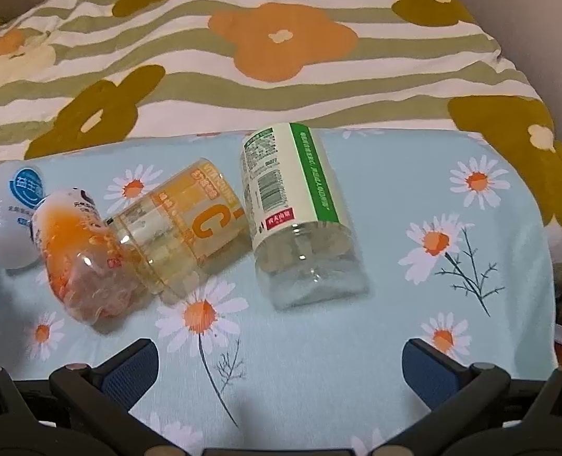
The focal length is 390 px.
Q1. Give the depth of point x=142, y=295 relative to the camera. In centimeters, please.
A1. roughly 25.9 cm

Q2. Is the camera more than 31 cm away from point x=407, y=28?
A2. yes

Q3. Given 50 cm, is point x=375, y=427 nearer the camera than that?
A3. yes

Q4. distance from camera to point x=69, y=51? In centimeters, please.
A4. roughly 78.9 cm

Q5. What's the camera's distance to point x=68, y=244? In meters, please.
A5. roughly 0.217 m

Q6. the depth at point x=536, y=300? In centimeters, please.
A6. roughly 21.3 cm

